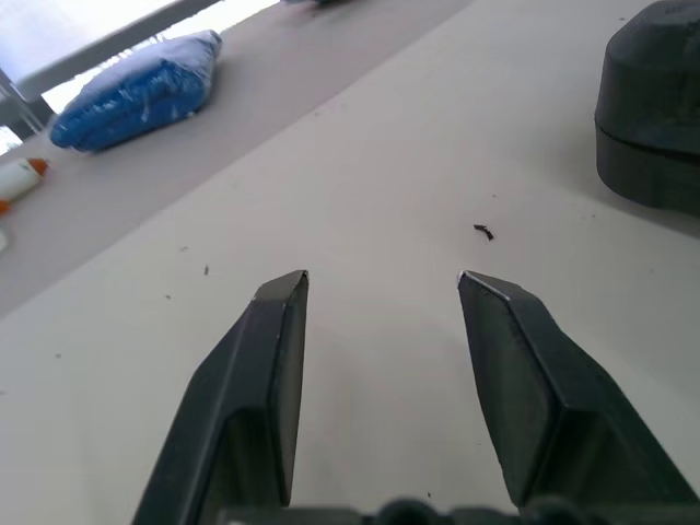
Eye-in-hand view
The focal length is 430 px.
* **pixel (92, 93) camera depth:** 38 cm
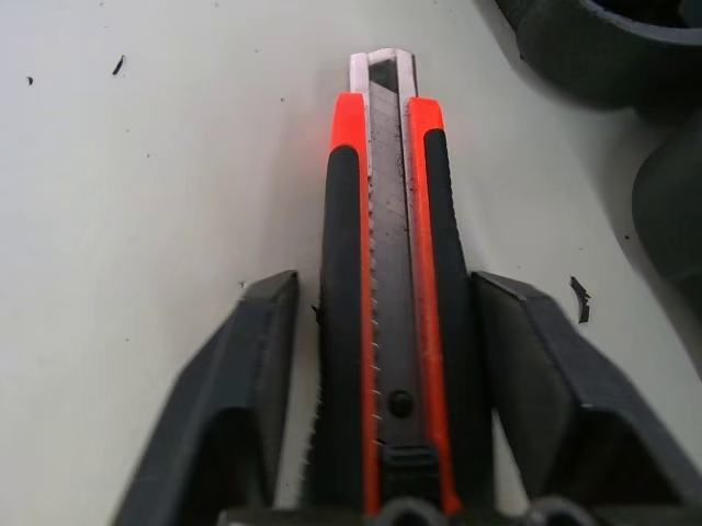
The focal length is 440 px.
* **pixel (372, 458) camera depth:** 7 cm
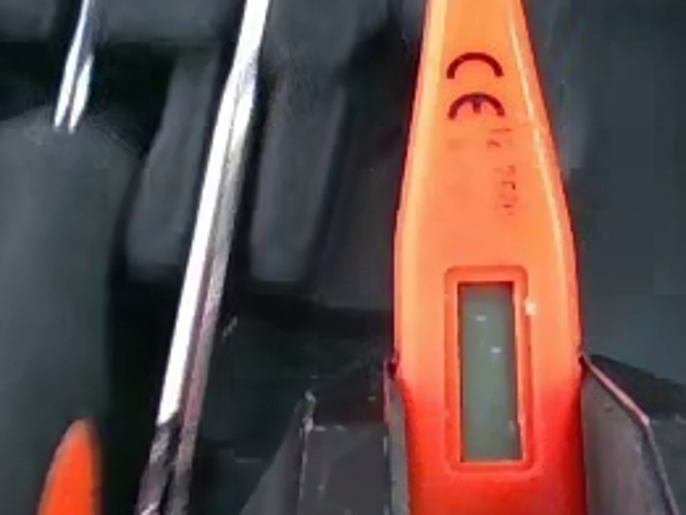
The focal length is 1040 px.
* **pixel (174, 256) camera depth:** 13 cm
